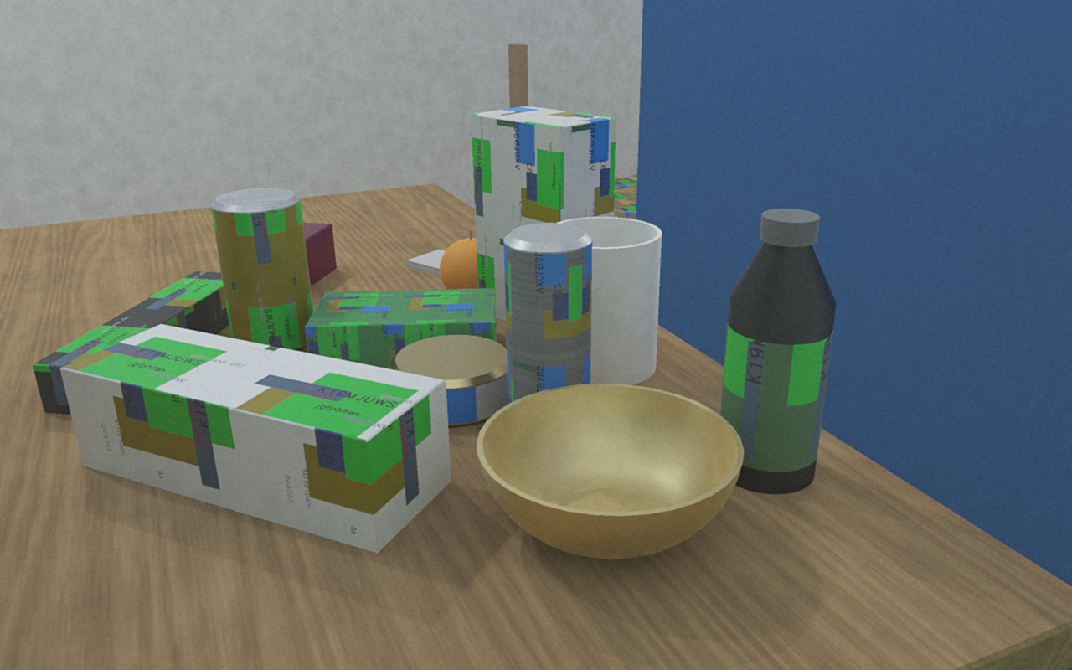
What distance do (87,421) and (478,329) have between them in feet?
0.867

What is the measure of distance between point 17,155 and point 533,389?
3204 mm

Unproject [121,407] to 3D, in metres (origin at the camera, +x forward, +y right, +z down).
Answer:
(0.502, -0.238, 0.042)

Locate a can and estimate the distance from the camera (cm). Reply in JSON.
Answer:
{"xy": [548, 307], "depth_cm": 51.3}

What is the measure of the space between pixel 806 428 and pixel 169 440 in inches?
14.09

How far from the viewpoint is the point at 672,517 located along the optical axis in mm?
403

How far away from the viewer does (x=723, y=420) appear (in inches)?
18.86

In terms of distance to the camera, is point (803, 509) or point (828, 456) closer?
point (803, 509)

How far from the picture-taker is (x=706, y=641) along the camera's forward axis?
0.392 meters

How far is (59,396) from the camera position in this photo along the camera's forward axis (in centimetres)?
59.9

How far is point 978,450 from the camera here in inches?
34.76

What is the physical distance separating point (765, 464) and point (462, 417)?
195 millimetres

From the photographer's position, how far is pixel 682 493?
1.589 ft

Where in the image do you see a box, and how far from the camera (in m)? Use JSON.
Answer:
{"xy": [265, 430], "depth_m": 0.457}

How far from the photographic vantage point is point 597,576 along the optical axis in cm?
43.5

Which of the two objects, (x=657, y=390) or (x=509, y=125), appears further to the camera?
(x=509, y=125)

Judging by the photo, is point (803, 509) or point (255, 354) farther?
point (255, 354)

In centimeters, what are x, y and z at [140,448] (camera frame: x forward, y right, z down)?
(50.8, -22.9, 6.6)

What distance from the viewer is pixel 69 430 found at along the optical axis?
0.584 meters
